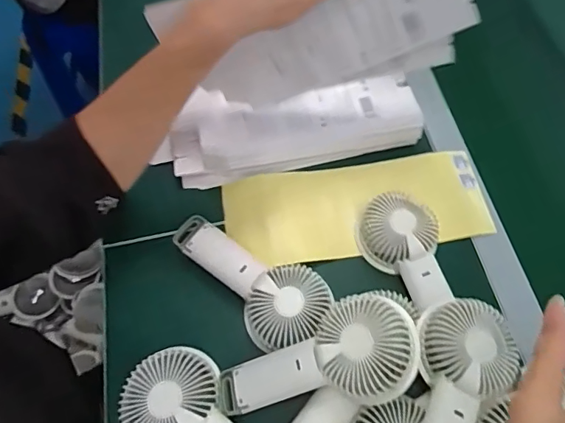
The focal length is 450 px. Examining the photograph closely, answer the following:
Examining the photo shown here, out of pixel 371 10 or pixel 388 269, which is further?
pixel 388 269

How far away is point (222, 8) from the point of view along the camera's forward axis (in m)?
0.364

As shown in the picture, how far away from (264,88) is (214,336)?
0.886 ft

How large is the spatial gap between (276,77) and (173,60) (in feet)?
0.472

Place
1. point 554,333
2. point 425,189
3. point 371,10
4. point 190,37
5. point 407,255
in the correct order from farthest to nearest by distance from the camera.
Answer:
1. point 425,189
2. point 407,255
3. point 371,10
4. point 190,37
5. point 554,333

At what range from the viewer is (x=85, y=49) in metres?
1.080

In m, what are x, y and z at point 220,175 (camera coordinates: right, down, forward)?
(-0.071, -0.044, 0.541)

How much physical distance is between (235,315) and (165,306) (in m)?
0.077

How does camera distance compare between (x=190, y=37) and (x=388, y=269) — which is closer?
(x=190, y=37)

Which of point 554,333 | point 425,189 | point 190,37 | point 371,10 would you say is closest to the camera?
point 554,333

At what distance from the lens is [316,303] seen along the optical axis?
444 mm

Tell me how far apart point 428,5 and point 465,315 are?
293 mm

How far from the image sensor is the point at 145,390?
0.425 metres

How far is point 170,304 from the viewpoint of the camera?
19.43 inches

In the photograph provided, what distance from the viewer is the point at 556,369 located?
0.247 m

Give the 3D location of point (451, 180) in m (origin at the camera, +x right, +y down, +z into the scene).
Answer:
(0.201, -0.038, 0.521)

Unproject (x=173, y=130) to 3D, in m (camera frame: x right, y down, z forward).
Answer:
(-0.123, -0.095, 0.525)

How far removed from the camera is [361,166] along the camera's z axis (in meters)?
0.544

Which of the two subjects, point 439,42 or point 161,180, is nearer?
point 439,42

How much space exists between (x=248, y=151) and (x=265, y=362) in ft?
0.722

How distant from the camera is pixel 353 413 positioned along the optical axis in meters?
0.418

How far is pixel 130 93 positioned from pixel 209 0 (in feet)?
0.355

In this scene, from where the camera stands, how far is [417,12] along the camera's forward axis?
1.370ft
